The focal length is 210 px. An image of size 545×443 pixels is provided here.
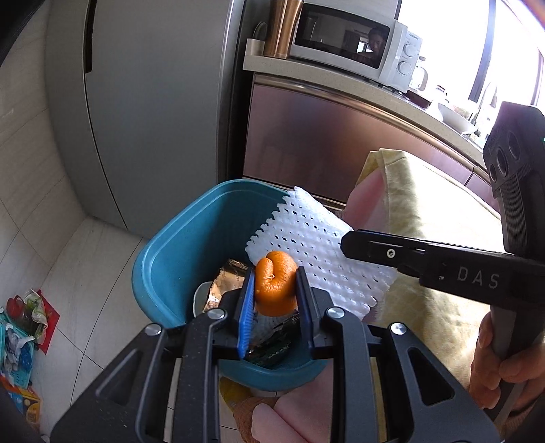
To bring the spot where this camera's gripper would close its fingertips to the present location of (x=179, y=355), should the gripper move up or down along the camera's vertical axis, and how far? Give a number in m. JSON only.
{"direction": "down", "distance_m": 0.017}

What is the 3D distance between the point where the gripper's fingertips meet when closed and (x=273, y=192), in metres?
0.143

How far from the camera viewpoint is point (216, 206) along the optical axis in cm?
24.8

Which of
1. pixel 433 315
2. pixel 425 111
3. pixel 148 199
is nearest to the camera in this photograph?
pixel 433 315

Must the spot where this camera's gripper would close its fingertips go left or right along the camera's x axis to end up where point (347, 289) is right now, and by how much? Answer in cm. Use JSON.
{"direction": "right", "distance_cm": 4.8}

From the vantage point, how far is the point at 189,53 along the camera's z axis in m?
0.312

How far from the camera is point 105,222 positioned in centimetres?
89.7

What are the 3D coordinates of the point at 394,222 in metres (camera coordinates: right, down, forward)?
(0.139, 0.002, 0.214)

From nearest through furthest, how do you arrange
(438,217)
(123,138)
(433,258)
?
(433,258) → (438,217) → (123,138)

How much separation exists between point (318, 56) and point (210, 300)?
691 mm

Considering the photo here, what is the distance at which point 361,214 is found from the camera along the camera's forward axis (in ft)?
1.313

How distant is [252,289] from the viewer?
0.101 m

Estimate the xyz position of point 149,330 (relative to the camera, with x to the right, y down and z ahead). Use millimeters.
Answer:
(-48, 42, 62)

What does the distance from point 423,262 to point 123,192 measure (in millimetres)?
892

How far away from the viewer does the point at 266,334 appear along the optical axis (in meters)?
0.223

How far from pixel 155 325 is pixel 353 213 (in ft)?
1.408

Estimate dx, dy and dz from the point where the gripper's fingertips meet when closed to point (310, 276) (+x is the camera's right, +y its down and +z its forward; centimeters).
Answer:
(2.5, 0.4, 0.8)

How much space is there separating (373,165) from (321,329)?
38.1 cm

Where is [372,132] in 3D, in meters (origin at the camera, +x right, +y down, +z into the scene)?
(0.250, -0.225, 0.458)

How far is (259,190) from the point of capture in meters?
0.259

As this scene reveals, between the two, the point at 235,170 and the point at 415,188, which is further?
the point at 235,170

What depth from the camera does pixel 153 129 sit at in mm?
459

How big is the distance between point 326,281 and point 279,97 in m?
0.466

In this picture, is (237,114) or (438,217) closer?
(438,217)

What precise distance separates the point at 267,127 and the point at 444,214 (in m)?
0.458

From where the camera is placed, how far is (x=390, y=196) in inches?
10.20

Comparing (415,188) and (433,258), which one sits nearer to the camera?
(433,258)
